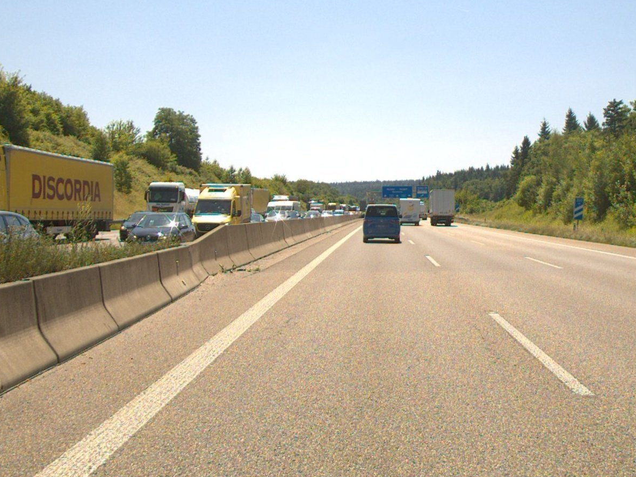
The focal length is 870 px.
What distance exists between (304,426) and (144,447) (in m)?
1.18

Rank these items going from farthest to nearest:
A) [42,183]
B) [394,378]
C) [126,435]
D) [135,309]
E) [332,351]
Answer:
[42,183] > [135,309] > [332,351] > [394,378] > [126,435]

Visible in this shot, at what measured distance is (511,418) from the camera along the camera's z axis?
641cm

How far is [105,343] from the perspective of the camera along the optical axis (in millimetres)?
10164

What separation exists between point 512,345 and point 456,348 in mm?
691

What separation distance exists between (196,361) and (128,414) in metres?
2.37

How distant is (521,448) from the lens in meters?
5.52

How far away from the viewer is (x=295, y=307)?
13.9 m

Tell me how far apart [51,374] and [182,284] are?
25.5 ft

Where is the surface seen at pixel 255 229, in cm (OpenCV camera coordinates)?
(-204, -31, 2919)

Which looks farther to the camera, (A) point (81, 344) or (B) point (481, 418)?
(A) point (81, 344)

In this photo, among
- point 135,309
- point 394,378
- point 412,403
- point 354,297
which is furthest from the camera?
point 354,297

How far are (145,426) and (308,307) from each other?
760cm

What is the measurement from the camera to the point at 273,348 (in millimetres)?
9736

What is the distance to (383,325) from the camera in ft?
38.2

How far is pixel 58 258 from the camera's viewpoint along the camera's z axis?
33.3 ft

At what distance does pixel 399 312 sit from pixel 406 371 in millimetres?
4712

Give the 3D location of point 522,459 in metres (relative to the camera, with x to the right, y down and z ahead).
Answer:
(1.27, 1.30, 5.32)

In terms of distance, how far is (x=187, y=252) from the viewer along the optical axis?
1753 centimetres

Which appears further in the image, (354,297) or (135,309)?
(354,297)

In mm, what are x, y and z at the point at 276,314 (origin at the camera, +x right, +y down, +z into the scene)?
(-601, 1061, 12848)

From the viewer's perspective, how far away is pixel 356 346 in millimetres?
9782
